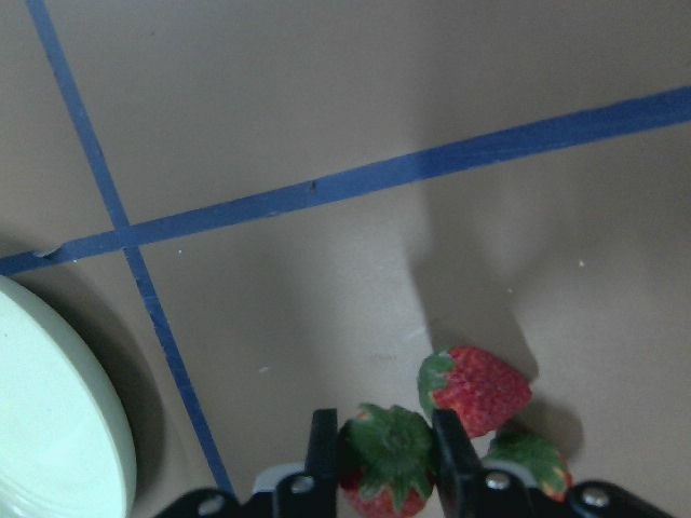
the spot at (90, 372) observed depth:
9.4 in
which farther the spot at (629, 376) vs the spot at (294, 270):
The spot at (294, 270)
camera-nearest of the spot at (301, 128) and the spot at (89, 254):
The spot at (301, 128)
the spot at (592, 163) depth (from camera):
6.1 in
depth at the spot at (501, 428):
7.7 in
